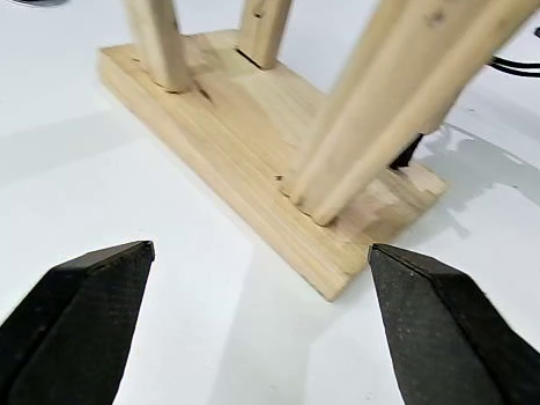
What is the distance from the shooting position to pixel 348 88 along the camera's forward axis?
0.456ft

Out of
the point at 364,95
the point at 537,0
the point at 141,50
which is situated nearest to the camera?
the point at 537,0

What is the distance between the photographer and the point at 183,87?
0.249m

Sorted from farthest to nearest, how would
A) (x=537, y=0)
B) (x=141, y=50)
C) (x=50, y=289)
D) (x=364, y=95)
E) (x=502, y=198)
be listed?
(x=502, y=198) → (x=141, y=50) → (x=364, y=95) → (x=537, y=0) → (x=50, y=289)

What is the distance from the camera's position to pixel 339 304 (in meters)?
0.197

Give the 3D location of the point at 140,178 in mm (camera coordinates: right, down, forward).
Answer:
(-82, -15, 223)

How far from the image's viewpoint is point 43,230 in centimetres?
18.4

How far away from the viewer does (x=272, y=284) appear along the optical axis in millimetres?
196

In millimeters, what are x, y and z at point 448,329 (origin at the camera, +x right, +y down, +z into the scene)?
(31, 22, 61)

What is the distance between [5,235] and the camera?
0.583 ft

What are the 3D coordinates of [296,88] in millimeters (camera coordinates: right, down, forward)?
(22, -95, 300)

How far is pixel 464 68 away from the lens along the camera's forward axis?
107 mm

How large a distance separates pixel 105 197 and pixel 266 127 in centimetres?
11.5

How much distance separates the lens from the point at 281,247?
20.4 cm

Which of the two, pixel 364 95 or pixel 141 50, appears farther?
pixel 141 50

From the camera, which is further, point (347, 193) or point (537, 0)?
point (347, 193)

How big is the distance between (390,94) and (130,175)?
0.537 ft

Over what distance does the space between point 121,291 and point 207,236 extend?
0.125 m

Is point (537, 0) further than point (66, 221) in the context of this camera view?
No

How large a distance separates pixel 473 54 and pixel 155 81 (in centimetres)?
20.4

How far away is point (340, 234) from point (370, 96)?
8.6 cm

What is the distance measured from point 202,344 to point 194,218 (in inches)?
3.02

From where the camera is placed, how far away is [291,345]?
0.572 ft
